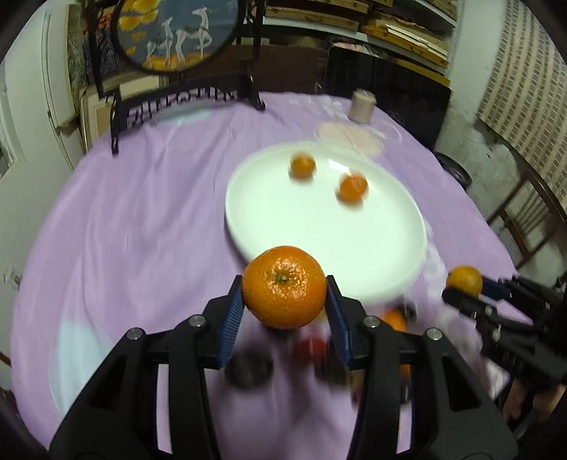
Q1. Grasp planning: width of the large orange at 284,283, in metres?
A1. 0.041 m

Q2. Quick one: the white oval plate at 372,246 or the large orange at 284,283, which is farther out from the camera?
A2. the white oval plate

